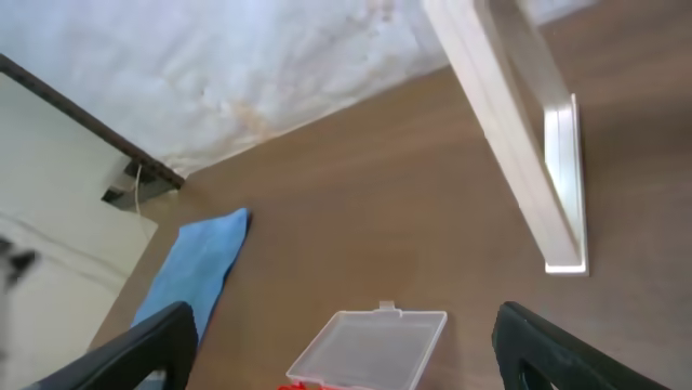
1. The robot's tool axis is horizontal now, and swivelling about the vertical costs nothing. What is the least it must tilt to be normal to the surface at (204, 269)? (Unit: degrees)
90°.
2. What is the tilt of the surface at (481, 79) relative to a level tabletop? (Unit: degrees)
76°.
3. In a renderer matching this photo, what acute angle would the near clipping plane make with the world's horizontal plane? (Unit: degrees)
55°.
